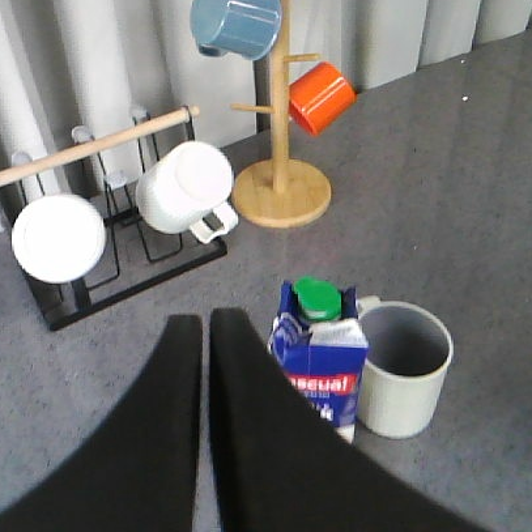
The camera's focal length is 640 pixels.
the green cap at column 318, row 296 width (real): 30 mm
